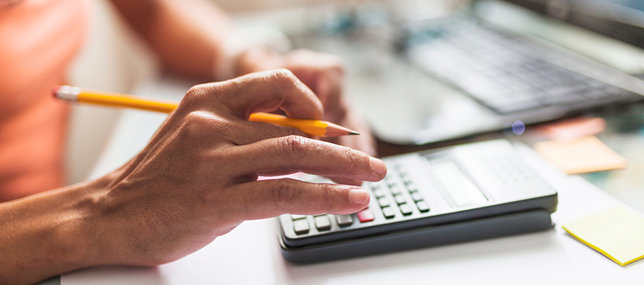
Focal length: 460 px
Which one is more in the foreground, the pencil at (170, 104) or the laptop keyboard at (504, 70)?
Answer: pencil
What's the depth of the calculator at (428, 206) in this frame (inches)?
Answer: 9.2
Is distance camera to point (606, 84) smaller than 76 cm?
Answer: Yep
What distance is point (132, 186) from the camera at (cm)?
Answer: 22.5
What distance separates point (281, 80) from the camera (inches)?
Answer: 9.3
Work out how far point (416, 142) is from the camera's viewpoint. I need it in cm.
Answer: 31.5
